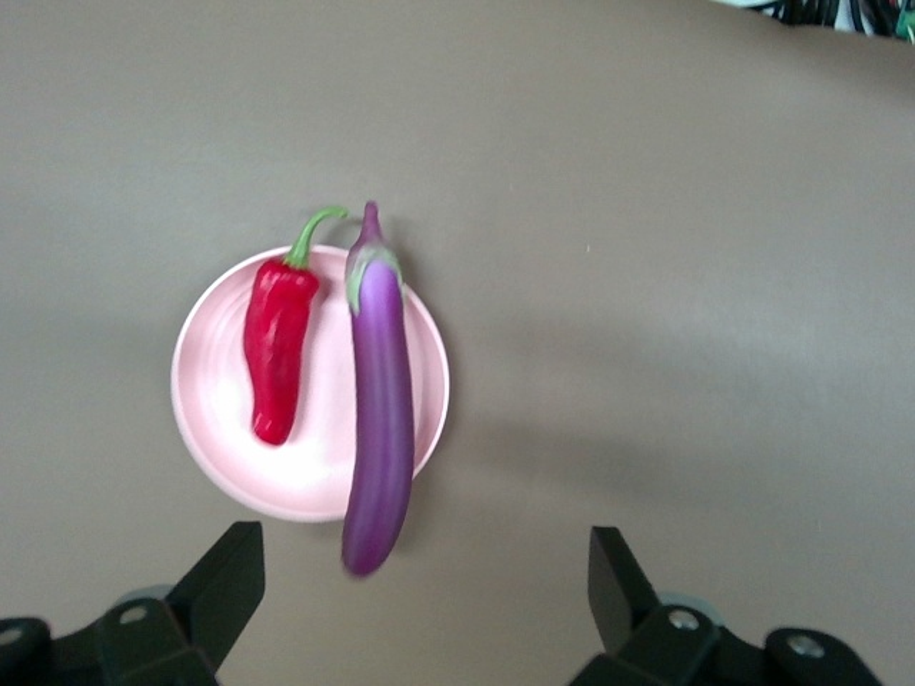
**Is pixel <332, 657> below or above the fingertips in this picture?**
below

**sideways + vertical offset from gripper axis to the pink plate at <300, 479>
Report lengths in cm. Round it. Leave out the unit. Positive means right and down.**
[-11, 6]

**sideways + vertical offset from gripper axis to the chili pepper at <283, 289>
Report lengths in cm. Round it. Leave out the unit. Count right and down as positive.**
[-11, -8]

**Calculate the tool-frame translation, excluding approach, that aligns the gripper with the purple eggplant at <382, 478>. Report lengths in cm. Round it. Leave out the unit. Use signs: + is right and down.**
[-4, 4]

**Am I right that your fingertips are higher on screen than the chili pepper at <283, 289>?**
no

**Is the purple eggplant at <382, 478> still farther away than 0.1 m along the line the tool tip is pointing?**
yes

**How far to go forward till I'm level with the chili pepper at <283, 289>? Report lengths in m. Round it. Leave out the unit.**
0.21

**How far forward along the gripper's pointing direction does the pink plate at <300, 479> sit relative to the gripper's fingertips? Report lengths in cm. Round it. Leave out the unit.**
25

